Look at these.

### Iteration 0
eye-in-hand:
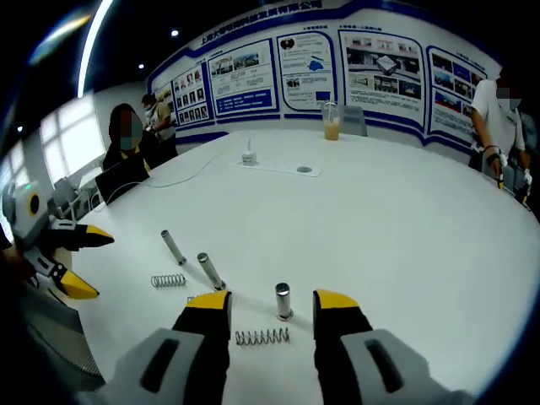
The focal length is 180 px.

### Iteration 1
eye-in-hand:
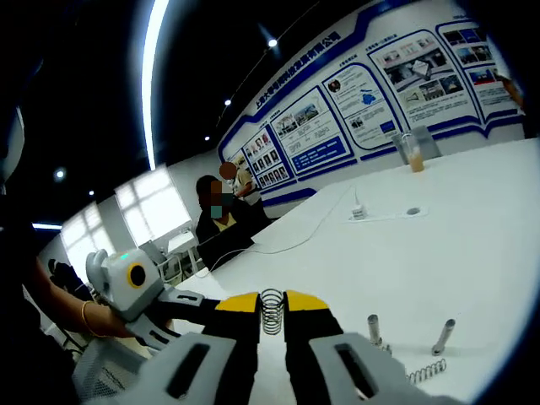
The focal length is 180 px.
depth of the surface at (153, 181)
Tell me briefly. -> Looks like 3.949 m.
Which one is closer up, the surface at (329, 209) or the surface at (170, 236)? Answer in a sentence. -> Pretty sure it's the surface at (329, 209).
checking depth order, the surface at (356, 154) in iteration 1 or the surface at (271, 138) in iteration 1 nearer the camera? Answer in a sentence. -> It looks like the surface at (356, 154) in iteration 1 is nearer.
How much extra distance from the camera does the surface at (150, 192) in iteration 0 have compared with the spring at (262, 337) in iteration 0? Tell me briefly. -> 0.326 m more distance.
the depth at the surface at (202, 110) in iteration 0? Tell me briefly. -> About 2.639 m from the camera.
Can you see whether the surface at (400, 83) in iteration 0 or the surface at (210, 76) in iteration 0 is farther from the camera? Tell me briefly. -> the surface at (210, 76) in iteration 0
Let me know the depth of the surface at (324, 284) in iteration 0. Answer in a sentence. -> Its depth is about 0.186 m.
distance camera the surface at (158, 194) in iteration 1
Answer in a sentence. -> The depth is 3.991 m.
